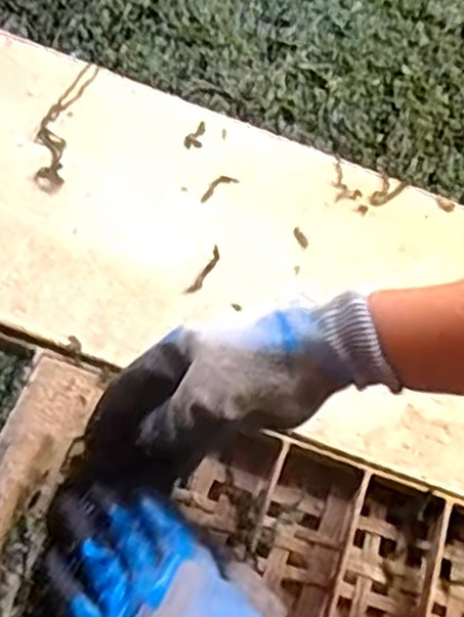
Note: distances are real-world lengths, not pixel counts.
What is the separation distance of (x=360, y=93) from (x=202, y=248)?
0.223 metres

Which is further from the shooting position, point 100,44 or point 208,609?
point 100,44

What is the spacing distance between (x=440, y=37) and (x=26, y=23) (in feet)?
1.255

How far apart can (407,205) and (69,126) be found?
280mm

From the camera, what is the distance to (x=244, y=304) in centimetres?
57.0

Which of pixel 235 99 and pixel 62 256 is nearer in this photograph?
pixel 62 256

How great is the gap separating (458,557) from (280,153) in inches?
13.17

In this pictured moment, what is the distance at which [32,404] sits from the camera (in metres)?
0.523

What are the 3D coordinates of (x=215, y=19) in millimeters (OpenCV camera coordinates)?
(-15, -263, 685)

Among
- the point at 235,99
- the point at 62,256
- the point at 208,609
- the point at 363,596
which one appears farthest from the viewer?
the point at 235,99

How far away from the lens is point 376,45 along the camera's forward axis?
69.9cm

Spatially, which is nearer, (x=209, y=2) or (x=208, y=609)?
(x=208, y=609)

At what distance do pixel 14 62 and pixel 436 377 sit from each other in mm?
435

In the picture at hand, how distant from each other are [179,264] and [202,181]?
78 mm

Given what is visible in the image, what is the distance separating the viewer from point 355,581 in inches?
20.41

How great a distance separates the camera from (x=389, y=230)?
0.612 meters

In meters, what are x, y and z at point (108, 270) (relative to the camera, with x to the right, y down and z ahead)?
(-0.089, -0.029, 0.568)

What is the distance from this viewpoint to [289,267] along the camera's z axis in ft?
1.936

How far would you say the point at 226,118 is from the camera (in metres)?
0.636

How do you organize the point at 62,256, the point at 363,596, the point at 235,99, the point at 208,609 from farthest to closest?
1. the point at 235,99
2. the point at 62,256
3. the point at 363,596
4. the point at 208,609

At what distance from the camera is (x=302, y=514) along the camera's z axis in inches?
21.23

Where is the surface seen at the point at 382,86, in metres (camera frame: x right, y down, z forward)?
(0.138, -0.204, 0.682)

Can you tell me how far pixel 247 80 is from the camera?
66.0 cm
